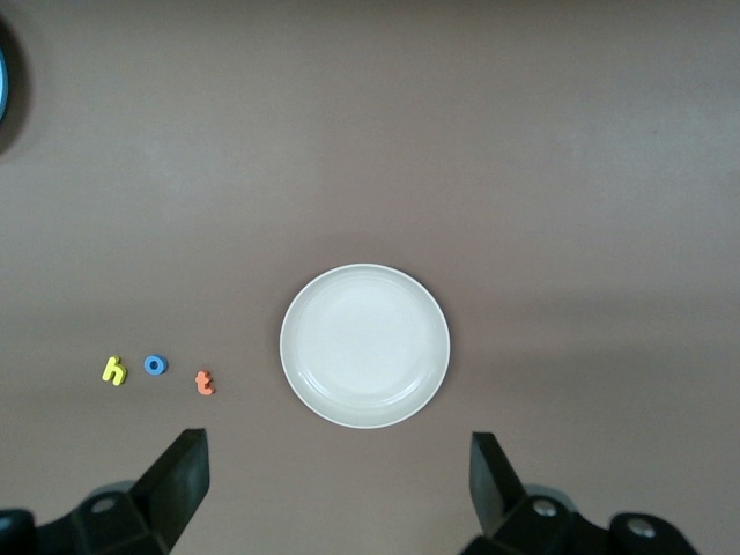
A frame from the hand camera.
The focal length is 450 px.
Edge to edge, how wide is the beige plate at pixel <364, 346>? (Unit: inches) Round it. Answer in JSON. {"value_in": 8}
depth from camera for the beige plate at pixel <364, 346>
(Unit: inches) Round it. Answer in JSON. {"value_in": 21}
